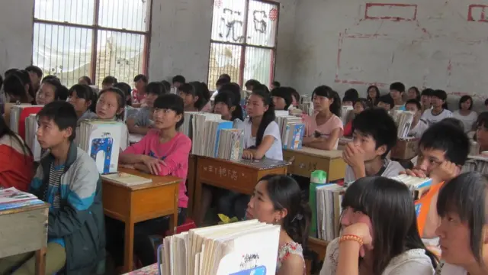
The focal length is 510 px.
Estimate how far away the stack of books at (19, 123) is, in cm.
331.4
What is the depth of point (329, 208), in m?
2.19
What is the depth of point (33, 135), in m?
3.22
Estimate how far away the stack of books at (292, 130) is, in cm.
456.6
